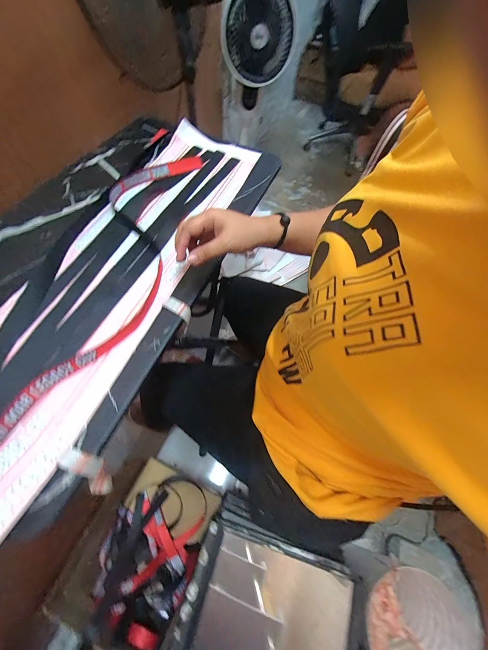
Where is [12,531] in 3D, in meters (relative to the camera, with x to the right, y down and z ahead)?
(-0.229, 0.204, 0.250)

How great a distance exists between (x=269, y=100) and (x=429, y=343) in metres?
2.65

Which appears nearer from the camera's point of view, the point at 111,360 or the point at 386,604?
the point at 111,360

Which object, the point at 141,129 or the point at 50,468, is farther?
the point at 141,129

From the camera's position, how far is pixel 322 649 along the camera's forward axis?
3.503 ft

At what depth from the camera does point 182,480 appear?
687mm

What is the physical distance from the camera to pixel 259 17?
82.7 cm

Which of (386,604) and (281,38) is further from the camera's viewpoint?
(281,38)

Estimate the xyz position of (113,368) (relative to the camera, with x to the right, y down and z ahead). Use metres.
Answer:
(-0.178, 0.059, 0.345)

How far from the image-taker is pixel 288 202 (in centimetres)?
167.3

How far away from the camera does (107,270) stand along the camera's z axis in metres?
0.42

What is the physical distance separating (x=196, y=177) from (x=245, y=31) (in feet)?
2.33

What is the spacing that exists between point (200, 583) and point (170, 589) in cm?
16.6

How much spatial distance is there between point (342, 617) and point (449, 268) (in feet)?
5.65

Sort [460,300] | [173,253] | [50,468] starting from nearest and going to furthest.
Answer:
[460,300] < [50,468] < [173,253]

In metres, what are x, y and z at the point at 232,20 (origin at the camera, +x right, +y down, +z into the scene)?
(-0.038, -0.976, 0.810)

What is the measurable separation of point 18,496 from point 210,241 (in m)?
0.36

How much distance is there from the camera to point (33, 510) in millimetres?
264

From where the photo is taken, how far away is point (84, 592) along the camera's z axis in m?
0.64

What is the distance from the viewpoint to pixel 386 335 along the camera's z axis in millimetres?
165

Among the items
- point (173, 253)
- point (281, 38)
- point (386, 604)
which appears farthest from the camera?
point (281, 38)

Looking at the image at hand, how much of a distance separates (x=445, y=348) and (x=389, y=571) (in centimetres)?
72.2

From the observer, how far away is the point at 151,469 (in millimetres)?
729
